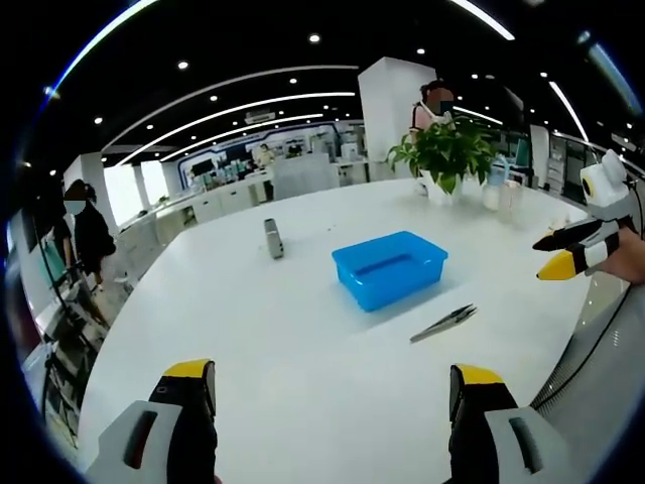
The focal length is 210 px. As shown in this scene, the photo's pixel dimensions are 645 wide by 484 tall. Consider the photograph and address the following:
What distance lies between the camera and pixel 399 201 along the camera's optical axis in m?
0.784

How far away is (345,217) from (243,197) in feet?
7.054

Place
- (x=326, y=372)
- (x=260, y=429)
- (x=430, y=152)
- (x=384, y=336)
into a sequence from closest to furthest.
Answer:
(x=260, y=429), (x=326, y=372), (x=384, y=336), (x=430, y=152)

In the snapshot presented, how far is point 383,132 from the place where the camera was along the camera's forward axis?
9.748 feet

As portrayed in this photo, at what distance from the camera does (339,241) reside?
0.529 metres

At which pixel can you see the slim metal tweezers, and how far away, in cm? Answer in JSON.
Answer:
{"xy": [443, 323], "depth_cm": 26.1}

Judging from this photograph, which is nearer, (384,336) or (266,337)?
(384,336)

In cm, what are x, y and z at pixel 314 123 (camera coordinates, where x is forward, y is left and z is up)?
(473.8, 51.3, 366.6)

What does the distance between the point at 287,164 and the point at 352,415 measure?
5.581 feet

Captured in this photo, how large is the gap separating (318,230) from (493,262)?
46.4cm

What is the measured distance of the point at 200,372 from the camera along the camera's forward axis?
7.6cm

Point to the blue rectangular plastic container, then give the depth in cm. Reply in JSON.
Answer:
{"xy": [390, 266], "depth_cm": 39.9}

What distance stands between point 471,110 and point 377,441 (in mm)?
6321

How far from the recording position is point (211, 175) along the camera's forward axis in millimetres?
4244

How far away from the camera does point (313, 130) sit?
4798mm

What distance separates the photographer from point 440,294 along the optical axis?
313 millimetres

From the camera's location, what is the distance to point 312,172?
5.367 ft

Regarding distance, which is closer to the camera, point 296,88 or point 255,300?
point 255,300

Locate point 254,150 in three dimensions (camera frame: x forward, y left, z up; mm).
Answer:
(4623, 2041, 2853)
